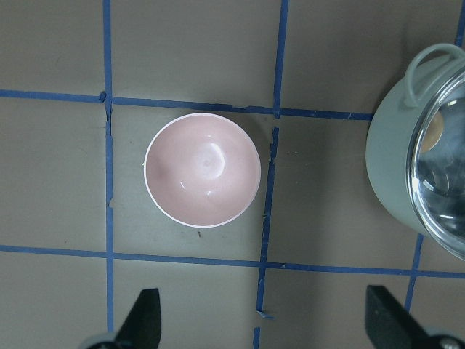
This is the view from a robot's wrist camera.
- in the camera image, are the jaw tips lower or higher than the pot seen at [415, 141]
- lower
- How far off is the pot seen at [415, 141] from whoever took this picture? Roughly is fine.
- ~36 cm
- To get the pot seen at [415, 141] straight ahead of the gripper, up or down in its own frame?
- up
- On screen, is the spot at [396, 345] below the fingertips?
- yes
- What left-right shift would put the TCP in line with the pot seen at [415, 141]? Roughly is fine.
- 18 cm to the right
